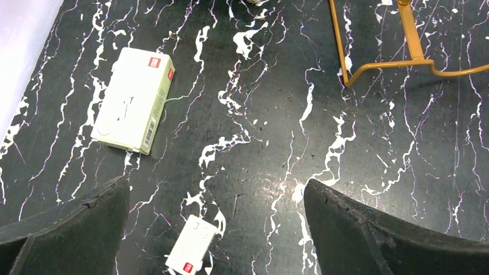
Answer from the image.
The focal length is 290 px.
In this image, the depth of the white box at (125, 127) is roughly 11.9 inches.
I need to move sideways to line up with the white box at (125, 127), and the move is 3.8 inches to the left.
